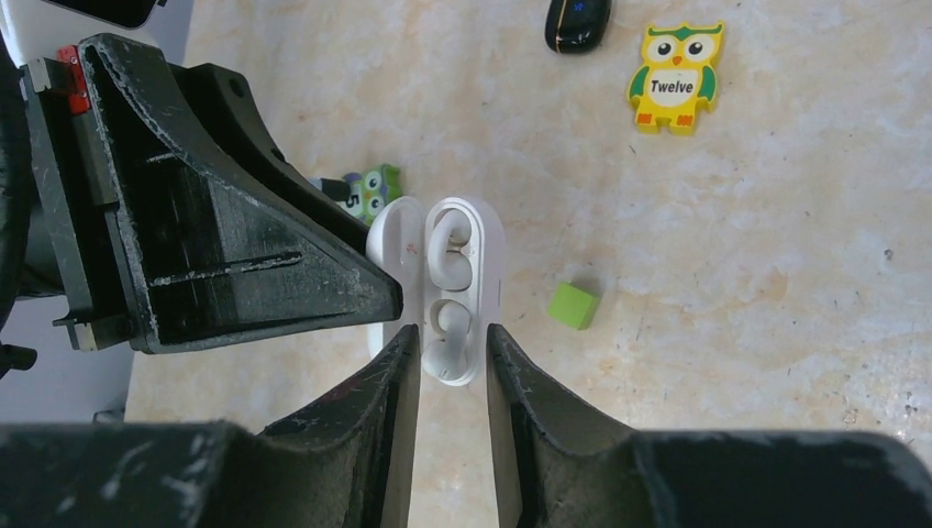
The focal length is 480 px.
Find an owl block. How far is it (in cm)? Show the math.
Position in the image: (674, 85)
Edge pixels: (637, 71), (716, 81)
Apparent span = sqrt((716 - 637)^2 + (81 - 71)^2) = 80 px
True span: about 4.9 cm
Depth = focal length * true span / apparent span = 480 * 4.9 / 80 = 29.4 cm
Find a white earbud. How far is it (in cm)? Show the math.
Position in the image: (447, 263)
Edge pixels: (448, 211), (450, 290)
Apparent span = sqrt((450 - 448)^2 + (290 - 211)^2) = 79 px
True span: about 2.6 cm
Depth = focal length * true span / apparent span = 480 * 2.6 / 79 = 15.8 cm
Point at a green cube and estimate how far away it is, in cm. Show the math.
Position in the image: (574, 303)
Edge pixels: (554, 298), (593, 315)
Apparent span = sqrt((593 - 554)^2 + (315 - 298)^2) = 43 px
True span: about 2.8 cm
Depth = focal length * true span / apparent span = 480 * 2.8 / 43 = 31.3 cm
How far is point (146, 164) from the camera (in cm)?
15.0
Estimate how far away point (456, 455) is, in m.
0.377
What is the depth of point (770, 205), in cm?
29.1
